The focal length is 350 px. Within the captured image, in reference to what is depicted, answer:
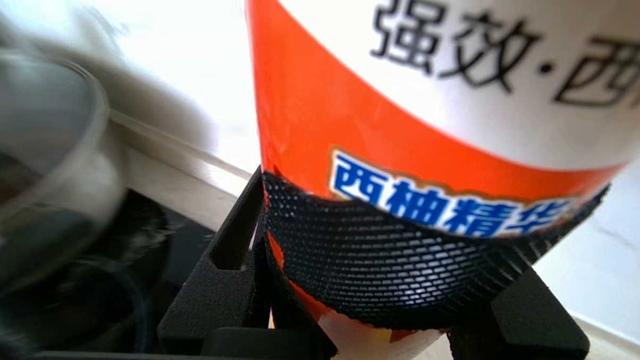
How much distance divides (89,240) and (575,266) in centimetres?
48.6

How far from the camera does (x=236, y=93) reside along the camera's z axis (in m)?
0.352

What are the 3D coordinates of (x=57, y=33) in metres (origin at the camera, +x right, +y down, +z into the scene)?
(-0.305, -0.170, 0.401)

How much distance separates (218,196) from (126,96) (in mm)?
167

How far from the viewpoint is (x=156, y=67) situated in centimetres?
37.3

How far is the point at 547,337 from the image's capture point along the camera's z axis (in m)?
0.072

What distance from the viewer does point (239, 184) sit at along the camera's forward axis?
1.403 feet

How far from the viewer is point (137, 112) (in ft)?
1.451

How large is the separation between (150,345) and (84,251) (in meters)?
0.133

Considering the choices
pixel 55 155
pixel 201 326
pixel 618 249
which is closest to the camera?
pixel 201 326

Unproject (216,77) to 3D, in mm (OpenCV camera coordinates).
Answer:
(-104, -103, 348)

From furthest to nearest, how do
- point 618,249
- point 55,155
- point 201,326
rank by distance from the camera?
point 55,155, point 618,249, point 201,326

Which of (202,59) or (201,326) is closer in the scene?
(201,326)

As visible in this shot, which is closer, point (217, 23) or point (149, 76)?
point (217, 23)

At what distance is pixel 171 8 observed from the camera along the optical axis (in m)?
0.309

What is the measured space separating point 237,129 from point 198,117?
0.170 ft

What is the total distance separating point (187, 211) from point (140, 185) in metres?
0.074

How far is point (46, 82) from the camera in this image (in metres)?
0.385

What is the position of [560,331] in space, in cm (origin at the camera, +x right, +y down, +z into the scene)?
(5.2, 3.3, 7.3)

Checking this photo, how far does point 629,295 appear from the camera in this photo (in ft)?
1.020

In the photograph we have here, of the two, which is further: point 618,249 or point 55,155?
point 55,155

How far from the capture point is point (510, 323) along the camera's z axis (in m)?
0.074

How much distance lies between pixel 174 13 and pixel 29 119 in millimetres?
212
